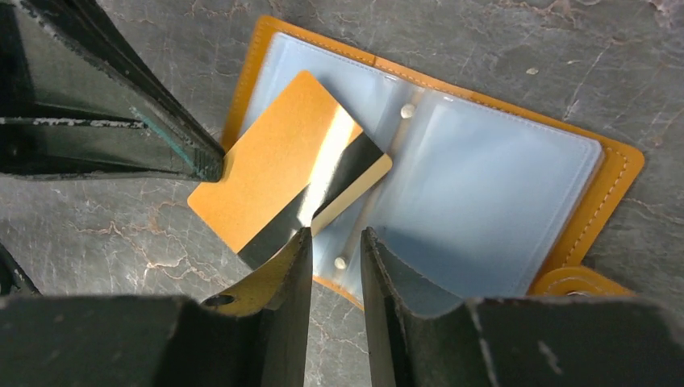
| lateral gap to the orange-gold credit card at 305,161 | Left: 0.5 in. |
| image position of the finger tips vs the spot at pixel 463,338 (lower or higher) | Higher. |
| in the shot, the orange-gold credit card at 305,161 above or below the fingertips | Above. |
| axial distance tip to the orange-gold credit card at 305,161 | 0.8 in. |
